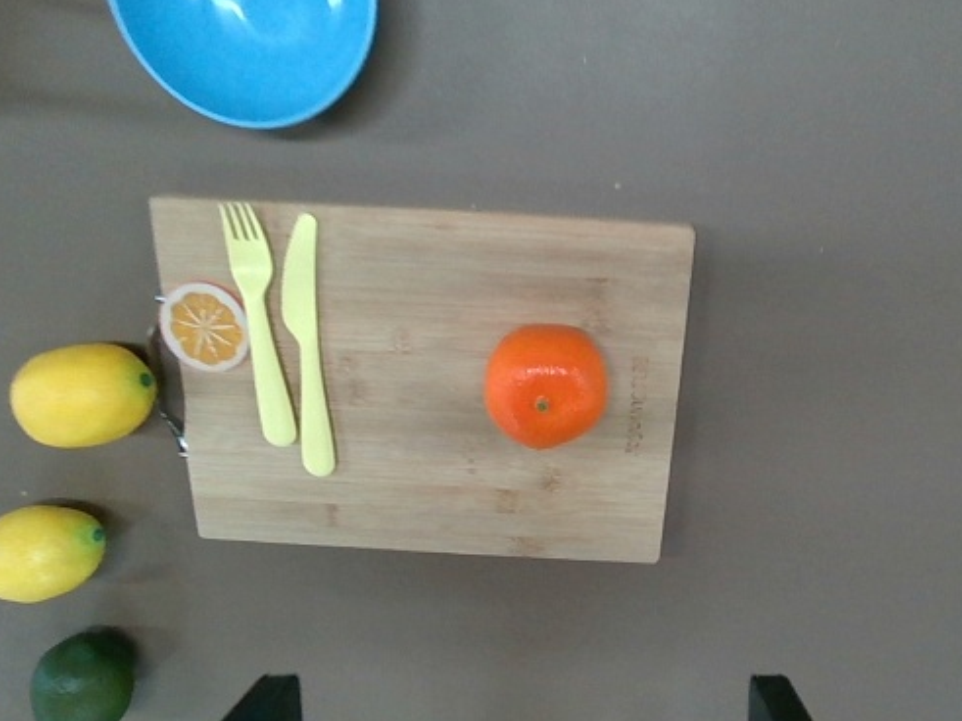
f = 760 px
Question: In a left-to-right mirrored copy of this picture, which half holds the plate at <247, 18>: left or right?
Options: left | right
Answer: right

Question: Suppose the image is mirrored so that its left and right trade places. Is the plate at <247, 18> then on the right or left side?
Options: right | left
Answer: right

